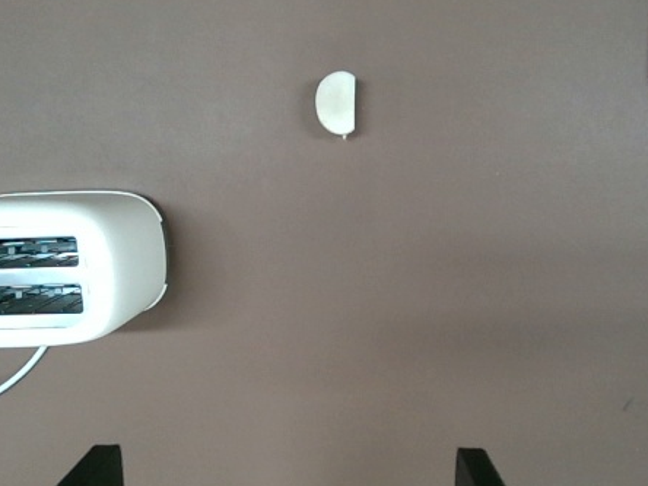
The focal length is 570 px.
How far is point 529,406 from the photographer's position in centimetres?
65.6

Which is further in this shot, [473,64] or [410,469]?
[410,469]

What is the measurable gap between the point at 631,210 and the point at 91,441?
68.1 centimetres

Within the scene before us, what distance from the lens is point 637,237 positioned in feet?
2.08

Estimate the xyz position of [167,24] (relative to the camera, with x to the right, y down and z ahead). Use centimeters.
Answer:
(-16.7, -23.3, 61.1)

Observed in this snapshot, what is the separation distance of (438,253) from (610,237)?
0.637ft

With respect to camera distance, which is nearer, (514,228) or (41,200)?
(41,200)

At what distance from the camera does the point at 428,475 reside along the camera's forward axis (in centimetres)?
66.7

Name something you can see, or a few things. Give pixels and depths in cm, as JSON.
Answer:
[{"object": "bun", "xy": [336, 104], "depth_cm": 59.4}]

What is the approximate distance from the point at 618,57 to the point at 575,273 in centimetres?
23.7

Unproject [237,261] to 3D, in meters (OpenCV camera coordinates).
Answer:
(-0.098, 0.022, 0.640)

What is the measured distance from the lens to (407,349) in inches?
25.57

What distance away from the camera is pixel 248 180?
2.065ft

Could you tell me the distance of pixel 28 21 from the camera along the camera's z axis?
2.008 ft

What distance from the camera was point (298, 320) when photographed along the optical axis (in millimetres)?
647

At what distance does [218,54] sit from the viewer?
2.016 ft

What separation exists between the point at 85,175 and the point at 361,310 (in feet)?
1.13
